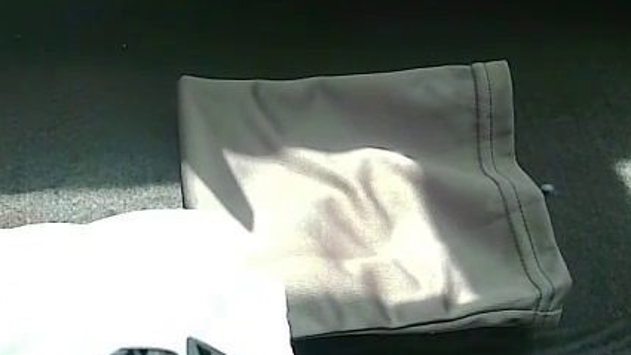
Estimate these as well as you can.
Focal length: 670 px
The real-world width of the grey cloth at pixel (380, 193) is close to 15.8cm.
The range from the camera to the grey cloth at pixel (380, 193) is 33.7cm.
